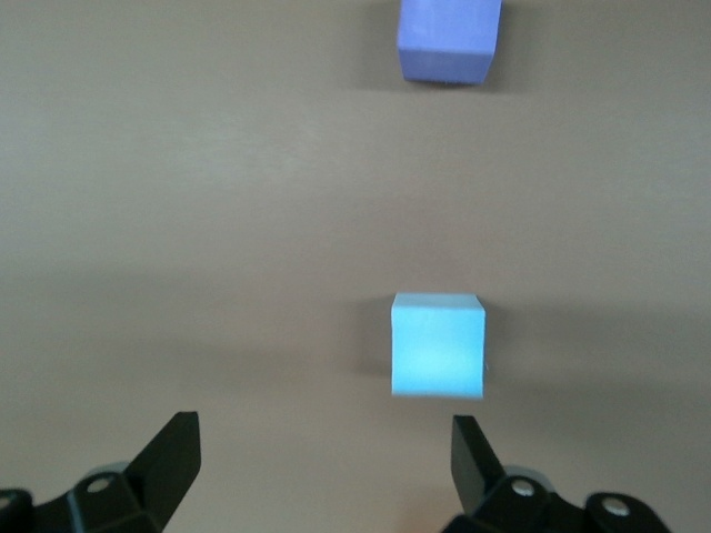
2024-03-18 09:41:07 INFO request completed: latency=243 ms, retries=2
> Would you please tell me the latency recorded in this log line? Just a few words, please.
243 ms
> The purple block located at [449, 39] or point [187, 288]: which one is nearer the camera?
The purple block located at [449, 39].
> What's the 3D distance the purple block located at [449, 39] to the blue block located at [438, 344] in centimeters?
About 19.1 cm.
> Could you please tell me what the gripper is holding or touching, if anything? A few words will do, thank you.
Nothing at the moment
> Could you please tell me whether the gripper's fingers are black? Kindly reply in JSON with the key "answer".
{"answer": "yes"}
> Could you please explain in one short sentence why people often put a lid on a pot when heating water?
A lid keeps the heat in, so the water boils faster.
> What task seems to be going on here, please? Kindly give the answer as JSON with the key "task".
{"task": "possibly reaching for or picking up a block"}
